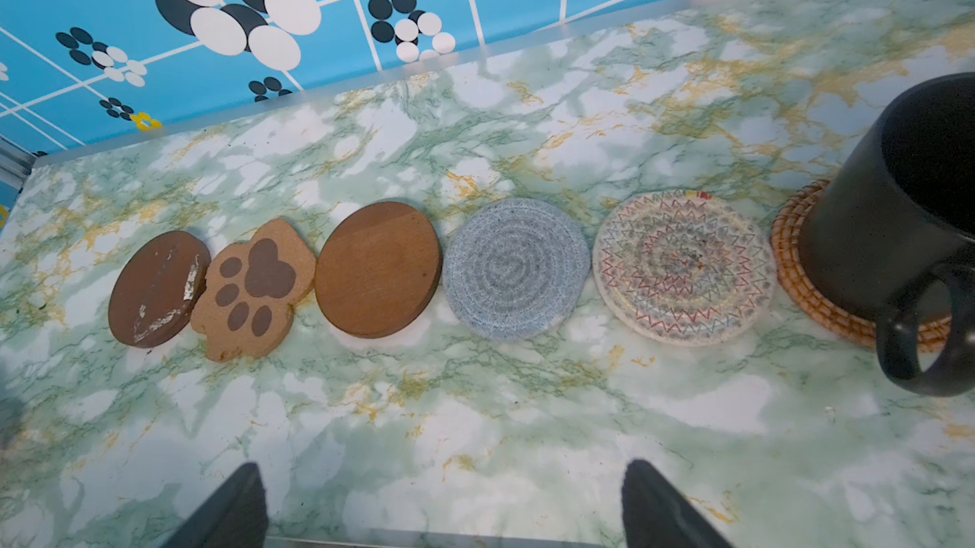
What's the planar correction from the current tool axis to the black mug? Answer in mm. You point straight at the black mug after moving 206 millimeters right and 5 millimeters up.
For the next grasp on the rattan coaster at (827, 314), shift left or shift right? With the gripper as reference, the rattan coaster at (827, 314) sits to the right.
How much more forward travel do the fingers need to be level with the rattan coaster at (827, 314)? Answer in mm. The remaining forward travel before the fingers are even with the rattan coaster at (827, 314) is 154 millimeters.
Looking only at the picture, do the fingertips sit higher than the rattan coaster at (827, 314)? No.
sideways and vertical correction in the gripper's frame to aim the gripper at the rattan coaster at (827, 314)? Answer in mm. The alignment correction needed for the rattan coaster at (827, 314) in the end effector's frame is 229 millimeters right and 70 millimeters down.
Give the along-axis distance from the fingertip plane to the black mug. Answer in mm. In the pointing direction, the distance still to close between the jaws and the black mug is 108 millimeters.
